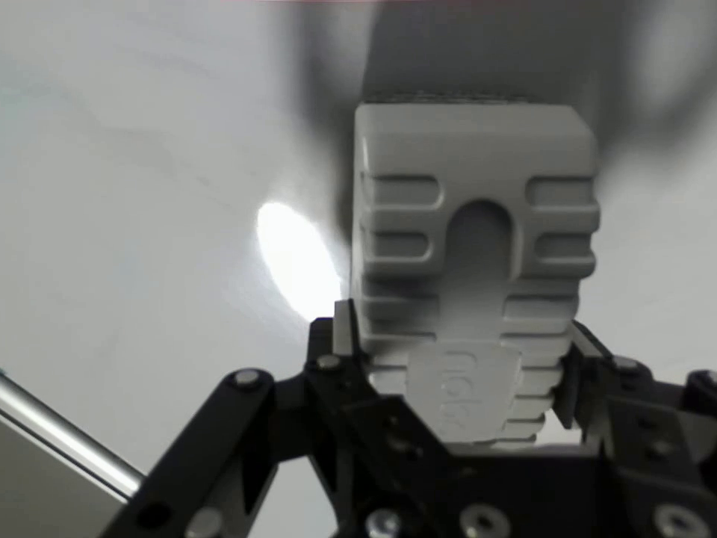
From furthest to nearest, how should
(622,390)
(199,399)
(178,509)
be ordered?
(199,399)
(622,390)
(178,509)

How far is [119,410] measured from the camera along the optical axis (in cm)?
23.1

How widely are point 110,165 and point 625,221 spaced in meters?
0.178

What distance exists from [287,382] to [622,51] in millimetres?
133

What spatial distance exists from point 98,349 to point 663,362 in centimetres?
23.6

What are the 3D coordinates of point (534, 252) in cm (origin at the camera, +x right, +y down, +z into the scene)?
(4.3, -0.4, 12.6)

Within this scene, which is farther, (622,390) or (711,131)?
(711,131)

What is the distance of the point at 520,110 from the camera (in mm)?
130

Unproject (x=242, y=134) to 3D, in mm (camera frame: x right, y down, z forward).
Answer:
(-38, -43, 164)

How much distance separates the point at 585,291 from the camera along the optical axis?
197 millimetres

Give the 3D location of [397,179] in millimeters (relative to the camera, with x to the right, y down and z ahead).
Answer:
(9, -21, 119)

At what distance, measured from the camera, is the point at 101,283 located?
194 millimetres

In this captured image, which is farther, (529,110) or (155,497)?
(529,110)

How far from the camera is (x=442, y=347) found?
137 mm

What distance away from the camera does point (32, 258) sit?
0.187 meters

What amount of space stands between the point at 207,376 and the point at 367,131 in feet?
0.478

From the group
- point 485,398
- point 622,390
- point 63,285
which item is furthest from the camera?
point 63,285

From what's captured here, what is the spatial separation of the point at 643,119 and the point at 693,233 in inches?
1.96

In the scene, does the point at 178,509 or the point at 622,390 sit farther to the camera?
the point at 622,390

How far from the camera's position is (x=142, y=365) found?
0.217 m

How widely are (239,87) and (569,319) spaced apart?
0.382ft

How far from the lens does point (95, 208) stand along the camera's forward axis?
17.7 cm

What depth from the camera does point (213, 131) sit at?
164 mm
